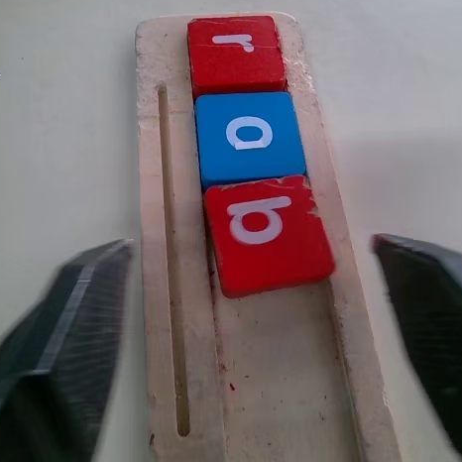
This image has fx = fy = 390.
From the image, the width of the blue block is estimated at 0.032 m.
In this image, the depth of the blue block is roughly 0.122 m.
